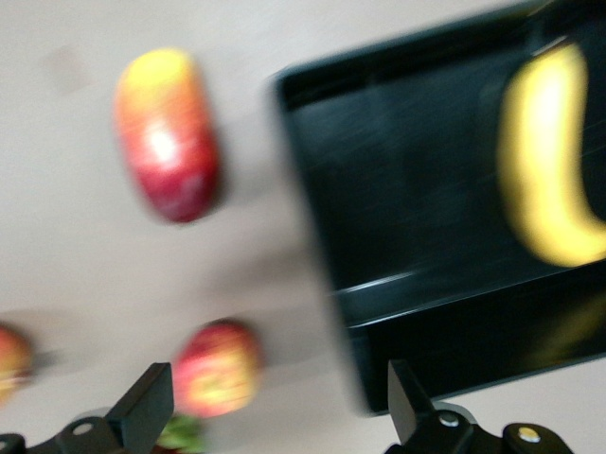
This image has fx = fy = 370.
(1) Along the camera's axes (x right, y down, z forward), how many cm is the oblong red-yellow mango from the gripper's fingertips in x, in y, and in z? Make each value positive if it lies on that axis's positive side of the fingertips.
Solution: -8.0, -12.6, 7.1
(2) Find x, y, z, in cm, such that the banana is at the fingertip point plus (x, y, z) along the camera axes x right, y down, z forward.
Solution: 20.1, -11.0, 12.1
